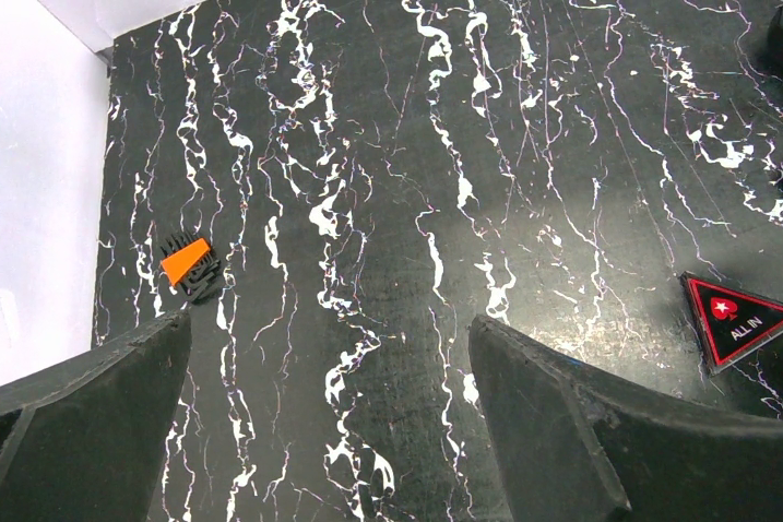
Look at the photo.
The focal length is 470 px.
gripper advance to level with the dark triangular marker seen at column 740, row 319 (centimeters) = 8.5
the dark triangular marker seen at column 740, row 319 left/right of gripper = right
